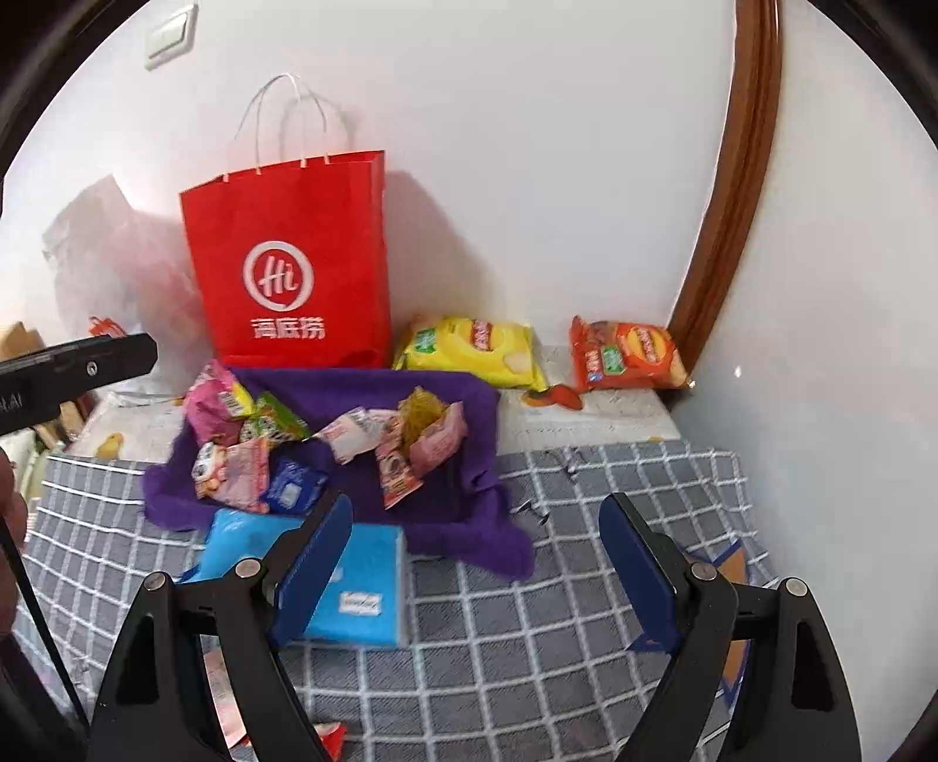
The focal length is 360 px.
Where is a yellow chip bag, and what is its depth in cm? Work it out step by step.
Location: (496, 353)
Opposite edges: (407, 344), (533, 358)
Span in pixels = √((533 - 407)² + (358 - 344)²) = 127 px
Physical span ≈ 16.2 cm
Depth = focal length × physical span / span in pixels = 360 × 16.2 / 127 = 45.9 cm
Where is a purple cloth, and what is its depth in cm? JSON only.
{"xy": [480, 525], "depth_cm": 27.0}
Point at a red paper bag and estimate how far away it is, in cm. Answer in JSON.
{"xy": [285, 242], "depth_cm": 30.1}
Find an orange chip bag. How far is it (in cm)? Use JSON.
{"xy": [614, 356], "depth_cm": 47.4}
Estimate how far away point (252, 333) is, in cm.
36.7
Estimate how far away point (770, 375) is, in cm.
36.9
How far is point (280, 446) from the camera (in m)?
0.34
